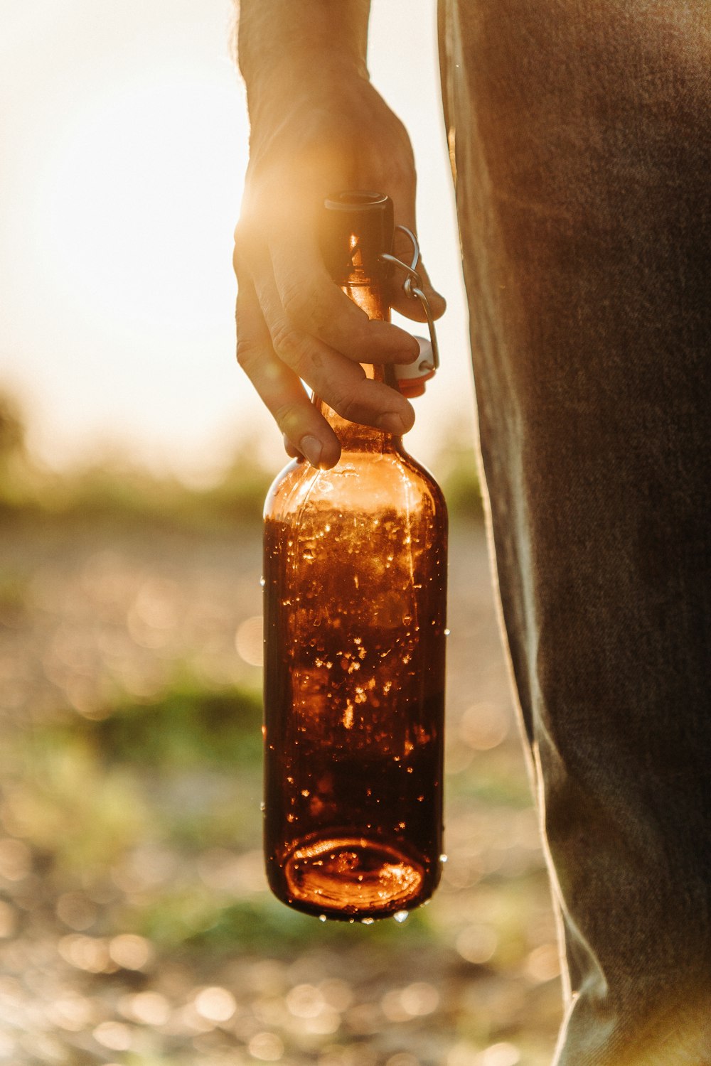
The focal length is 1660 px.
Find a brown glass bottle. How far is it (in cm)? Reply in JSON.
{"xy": [355, 647], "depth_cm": 61.3}
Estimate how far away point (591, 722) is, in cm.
56.0
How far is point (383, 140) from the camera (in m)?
0.559
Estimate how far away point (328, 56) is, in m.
0.561
